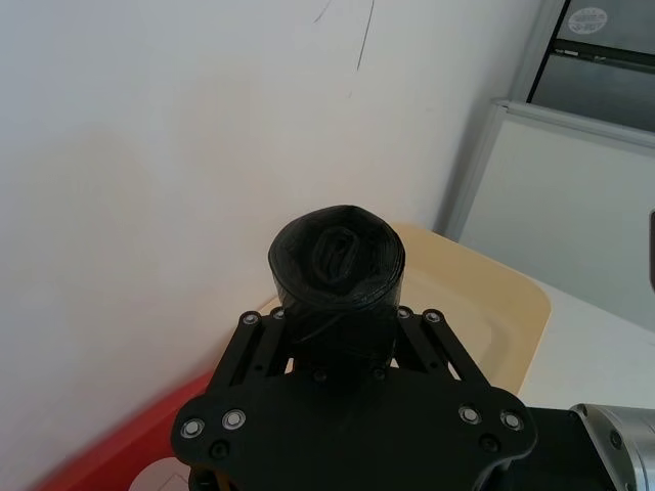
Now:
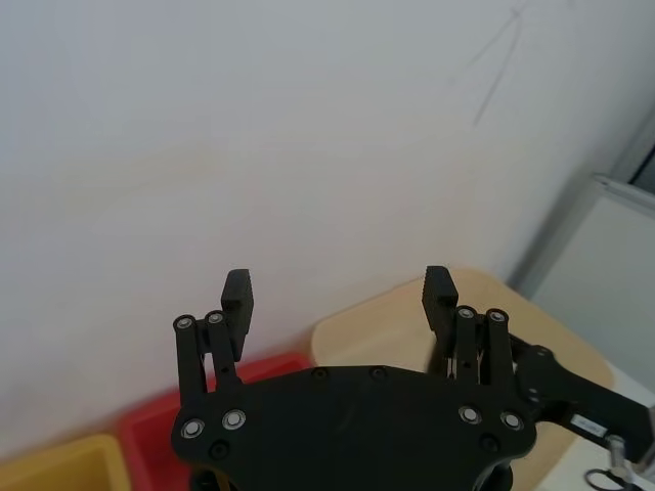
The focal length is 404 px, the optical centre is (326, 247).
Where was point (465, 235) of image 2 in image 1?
[380, 190]
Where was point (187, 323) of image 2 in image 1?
on the gripper
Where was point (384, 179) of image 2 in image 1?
[267, 149]
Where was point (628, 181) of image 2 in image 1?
[526, 100]
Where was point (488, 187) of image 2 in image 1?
[392, 134]
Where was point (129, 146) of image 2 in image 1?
out of view
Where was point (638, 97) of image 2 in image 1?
[518, 14]
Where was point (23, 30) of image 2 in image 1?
out of view
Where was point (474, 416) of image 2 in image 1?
on the gripper
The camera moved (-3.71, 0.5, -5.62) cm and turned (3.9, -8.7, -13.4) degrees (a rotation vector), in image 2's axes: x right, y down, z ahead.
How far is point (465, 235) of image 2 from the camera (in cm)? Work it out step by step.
Same point in image 1: (380, 190)
Lens distortion: small
Corrected for the turn = (380, 190) rotated by (-3.9, 8.7, 13.4) degrees = (452, 238)
Parallax in x = 452 − 465 = -13 px
Pixels from centre = 452 − 326 = 126 px
Depth = (focal length × move right − pixels from centre × move ahead) / parallax = (404 × (-3.71) − 126 × (-5.62)) / (-13) = (-1498.84 − (-708.12)) / (-13) = -790.72 / (-13) = 60.8 cm
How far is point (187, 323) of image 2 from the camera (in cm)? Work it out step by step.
Same point in image 1: it moves with the camera, so can't triangulate
Estimated depth ≈ 15.1 cm
